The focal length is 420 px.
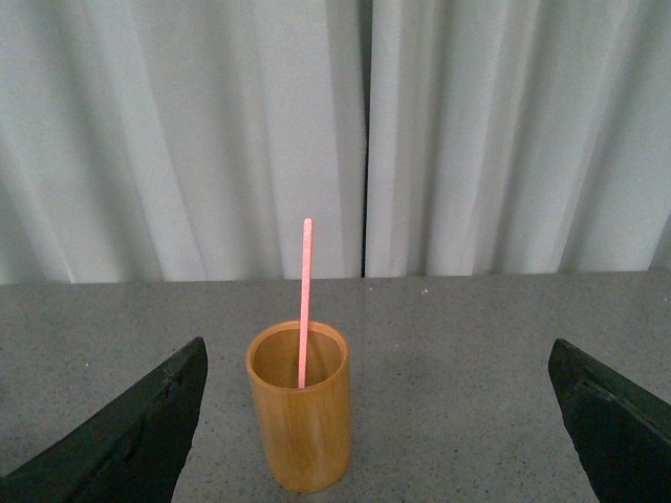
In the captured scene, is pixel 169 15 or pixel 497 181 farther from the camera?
pixel 497 181

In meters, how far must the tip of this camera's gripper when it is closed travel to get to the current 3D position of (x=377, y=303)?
0.51

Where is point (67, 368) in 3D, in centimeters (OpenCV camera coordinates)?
(-32.5, 13.5, 50.0)

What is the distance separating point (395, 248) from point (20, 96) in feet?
1.75

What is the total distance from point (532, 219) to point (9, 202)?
2.605ft

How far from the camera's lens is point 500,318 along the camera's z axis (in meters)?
0.57

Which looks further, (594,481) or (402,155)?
(402,155)

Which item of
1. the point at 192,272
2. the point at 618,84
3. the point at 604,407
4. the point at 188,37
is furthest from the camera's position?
the point at 192,272

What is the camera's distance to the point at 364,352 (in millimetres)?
515

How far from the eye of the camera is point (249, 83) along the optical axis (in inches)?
21.36

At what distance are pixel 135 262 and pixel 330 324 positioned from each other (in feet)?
1.18

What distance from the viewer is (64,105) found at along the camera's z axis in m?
0.53

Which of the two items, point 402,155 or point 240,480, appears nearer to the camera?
point 240,480

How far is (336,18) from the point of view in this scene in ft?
1.55

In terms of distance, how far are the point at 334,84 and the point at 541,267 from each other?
43.7 centimetres

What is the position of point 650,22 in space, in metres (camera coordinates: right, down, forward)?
(0.385, -0.288, 0.508)

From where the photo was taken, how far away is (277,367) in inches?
14.47

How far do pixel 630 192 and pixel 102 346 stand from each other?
0.77m

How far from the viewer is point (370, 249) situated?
65.0 cm

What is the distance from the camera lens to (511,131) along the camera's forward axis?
23.21 inches

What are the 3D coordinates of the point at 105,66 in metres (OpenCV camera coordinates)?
(-0.283, -0.234, 0.507)

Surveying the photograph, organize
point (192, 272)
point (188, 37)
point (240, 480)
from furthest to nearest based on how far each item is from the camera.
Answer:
point (192, 272) > point (188, 37) > point (240, 480)

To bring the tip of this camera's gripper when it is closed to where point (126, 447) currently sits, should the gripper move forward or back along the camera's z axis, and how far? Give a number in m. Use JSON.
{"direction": "back", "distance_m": 0.032}

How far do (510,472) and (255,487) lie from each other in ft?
0.76

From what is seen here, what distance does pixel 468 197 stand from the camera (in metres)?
0.60

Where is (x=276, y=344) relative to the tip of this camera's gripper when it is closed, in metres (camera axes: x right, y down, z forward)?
(-0.060, 0.053, 0.259)

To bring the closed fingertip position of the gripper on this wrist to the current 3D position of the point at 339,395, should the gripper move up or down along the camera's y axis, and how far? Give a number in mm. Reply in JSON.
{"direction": "down", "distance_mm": 84}
